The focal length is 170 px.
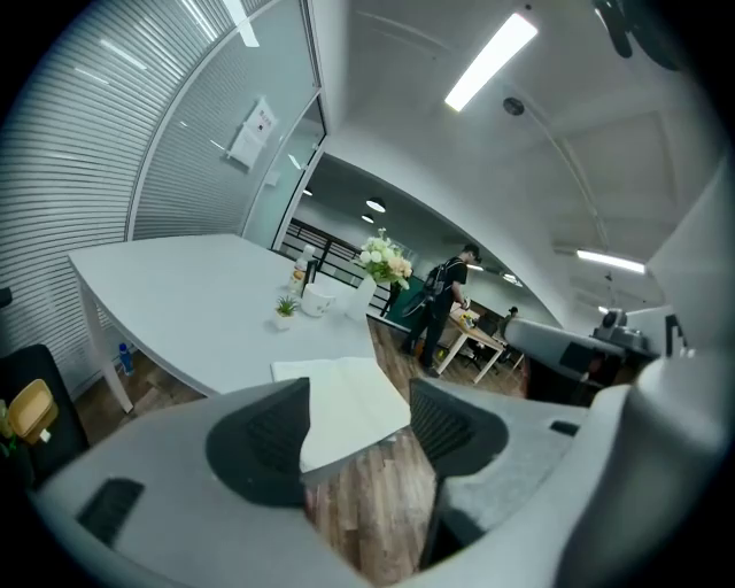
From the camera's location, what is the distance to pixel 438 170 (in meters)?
2.333

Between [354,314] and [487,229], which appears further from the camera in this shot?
[487,229]

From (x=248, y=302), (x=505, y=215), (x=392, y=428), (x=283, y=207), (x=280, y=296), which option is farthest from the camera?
(x=505, y=215)

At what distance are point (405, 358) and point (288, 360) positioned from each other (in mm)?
2061

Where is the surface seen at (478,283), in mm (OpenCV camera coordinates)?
(3875, -374, 5352)

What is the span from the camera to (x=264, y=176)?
125.2 centimetres

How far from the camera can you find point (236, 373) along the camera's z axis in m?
0.247

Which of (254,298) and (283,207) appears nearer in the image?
(254,298)

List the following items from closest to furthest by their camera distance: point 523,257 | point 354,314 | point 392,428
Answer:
point 392,428 → point 354,314 → point 523,257

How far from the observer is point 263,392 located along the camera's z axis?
0.066 metres

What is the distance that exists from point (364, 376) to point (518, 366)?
6.210m

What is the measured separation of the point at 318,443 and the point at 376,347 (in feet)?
6.329

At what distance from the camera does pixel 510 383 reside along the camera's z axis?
303.5 cm

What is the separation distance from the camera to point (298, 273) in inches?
25.24

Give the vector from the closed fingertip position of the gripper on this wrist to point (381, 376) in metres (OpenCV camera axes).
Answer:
(0.035, 0.165, 0.323)

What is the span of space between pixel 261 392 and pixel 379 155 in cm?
308.5

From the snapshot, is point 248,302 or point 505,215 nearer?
point 248,302

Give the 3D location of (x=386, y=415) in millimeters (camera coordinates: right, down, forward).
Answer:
(42, 249, 312)

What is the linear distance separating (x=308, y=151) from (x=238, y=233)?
1468mm

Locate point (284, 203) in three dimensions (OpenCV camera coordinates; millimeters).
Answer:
(-1086, -1204, 2035)

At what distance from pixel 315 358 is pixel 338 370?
0.064m

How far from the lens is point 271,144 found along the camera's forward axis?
107.2 centimetres

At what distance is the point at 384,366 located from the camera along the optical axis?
176.6 cm

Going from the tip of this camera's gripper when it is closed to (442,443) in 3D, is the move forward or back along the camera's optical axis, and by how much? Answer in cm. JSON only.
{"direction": "back", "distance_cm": 5.2}

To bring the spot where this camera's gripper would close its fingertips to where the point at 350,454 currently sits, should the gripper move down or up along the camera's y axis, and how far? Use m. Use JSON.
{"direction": "down", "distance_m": 0.191}

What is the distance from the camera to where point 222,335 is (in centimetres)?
29.8

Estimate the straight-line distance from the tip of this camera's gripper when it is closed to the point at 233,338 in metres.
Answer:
0.356
